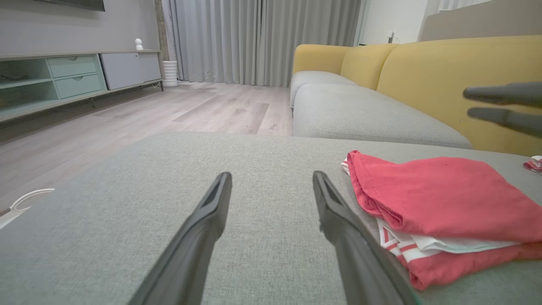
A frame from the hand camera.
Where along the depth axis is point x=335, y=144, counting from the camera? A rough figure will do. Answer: Maybe 44 centimeters.
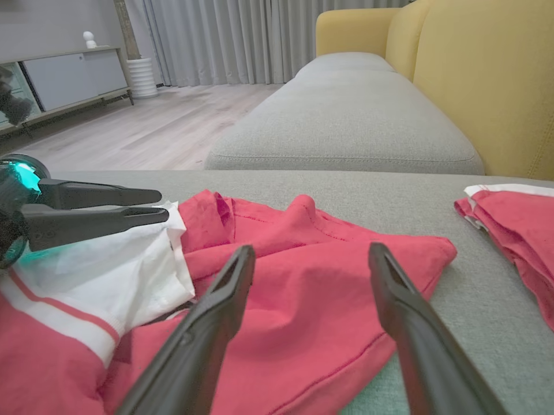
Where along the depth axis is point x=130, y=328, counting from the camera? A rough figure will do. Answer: Maybe 16 centimeters.
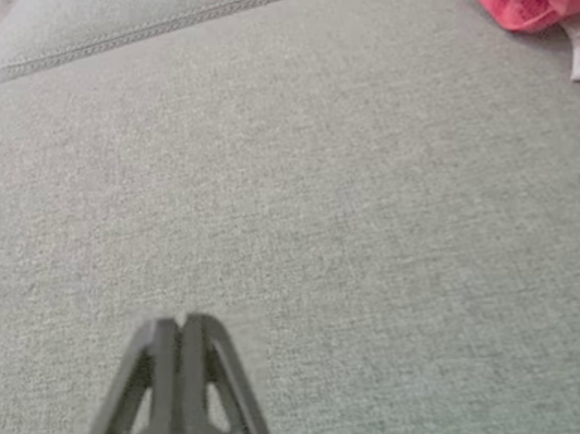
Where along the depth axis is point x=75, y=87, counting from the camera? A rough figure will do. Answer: Maybe 39 centimeters.
